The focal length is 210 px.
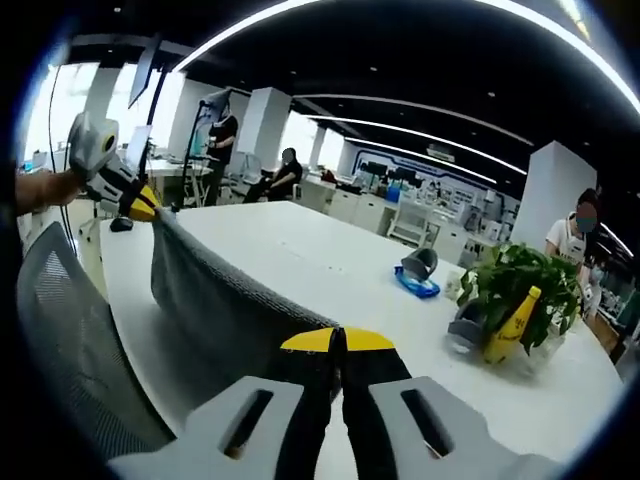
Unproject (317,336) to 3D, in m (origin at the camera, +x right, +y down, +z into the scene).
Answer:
(-0.007, 0.050, 0.094)

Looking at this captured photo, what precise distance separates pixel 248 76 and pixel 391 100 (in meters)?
2.933

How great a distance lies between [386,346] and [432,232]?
282.8 cm

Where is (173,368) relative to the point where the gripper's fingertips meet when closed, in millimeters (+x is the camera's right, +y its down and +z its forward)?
(-239, 140, 64)

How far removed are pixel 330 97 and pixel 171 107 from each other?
3.505 meters

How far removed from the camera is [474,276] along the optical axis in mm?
521

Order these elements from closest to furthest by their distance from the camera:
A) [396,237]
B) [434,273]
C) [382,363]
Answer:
[382,363] → [434,273] → [396,237]

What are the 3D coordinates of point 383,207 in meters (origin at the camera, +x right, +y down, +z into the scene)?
(0.688, -0.341, 2.748)

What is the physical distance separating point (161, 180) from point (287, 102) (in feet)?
10.847

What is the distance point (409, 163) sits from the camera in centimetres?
502.6

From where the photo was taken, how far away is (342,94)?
373.2 cm

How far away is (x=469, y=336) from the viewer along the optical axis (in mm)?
357

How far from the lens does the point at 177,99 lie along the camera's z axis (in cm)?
278.5

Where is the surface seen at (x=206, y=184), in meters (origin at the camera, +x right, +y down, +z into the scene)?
(-1.517, -0.589, 2.197)

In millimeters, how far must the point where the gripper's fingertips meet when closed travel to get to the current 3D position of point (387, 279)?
578

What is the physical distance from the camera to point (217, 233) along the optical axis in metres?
0.659

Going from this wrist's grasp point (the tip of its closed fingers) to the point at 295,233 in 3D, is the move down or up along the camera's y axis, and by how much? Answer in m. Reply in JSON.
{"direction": "up", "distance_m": 0.054}

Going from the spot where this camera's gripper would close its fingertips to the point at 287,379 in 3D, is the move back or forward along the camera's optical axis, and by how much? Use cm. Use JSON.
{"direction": "back", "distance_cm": 6.9}

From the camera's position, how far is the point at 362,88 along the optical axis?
3.268m

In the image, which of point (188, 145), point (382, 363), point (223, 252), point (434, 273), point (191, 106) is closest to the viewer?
point (382, 363)

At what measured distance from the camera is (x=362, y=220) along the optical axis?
9.479 ft

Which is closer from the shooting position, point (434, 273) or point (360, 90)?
point (434, 273)

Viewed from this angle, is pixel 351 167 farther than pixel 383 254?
Yes

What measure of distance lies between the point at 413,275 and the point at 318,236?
438 mm

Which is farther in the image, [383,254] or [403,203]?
[403,203]

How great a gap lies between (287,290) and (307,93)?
15.644ft

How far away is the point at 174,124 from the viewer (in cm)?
300.7
